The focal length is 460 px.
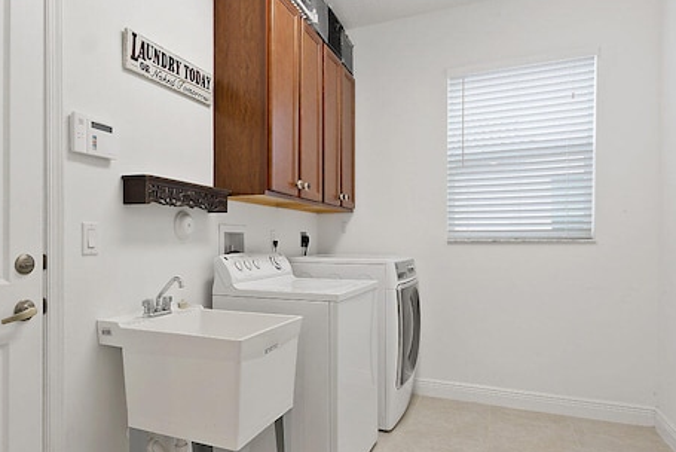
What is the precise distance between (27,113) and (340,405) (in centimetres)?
160

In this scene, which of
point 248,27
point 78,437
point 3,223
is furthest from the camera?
point 248,27

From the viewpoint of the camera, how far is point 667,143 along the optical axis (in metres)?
2.83

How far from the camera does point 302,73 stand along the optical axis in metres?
2.58

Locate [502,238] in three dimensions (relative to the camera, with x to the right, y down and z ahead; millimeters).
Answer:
(1091, 85, 3227)

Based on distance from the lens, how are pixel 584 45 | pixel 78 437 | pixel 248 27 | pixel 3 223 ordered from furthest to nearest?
pixel 584 45 > pixel 248 27 > pixel 78 437 > pixel 3 223

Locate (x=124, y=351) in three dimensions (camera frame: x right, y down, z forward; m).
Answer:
(-0.75, 0.44, 1.53)

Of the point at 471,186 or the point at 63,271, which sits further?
the point at 471,186

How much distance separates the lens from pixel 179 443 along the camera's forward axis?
1.79 metres

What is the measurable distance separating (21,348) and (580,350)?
10.2 feet

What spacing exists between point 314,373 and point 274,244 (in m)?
1.15

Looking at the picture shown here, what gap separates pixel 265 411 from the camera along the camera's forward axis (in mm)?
1565

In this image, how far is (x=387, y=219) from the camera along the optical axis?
3502 mm

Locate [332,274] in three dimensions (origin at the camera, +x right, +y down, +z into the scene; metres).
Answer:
(-0.05, 0.29, 2.76)

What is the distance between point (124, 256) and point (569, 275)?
271 centimetres

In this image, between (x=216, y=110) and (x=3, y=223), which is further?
(x=216, y=110)

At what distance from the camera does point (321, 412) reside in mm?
1945

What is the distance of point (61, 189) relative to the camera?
1.38 metres

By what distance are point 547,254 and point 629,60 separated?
1275 mm

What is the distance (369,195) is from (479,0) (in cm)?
153

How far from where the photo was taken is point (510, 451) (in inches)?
99.6

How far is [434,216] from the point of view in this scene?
338 cm

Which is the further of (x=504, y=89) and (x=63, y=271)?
(x=504, y=89)
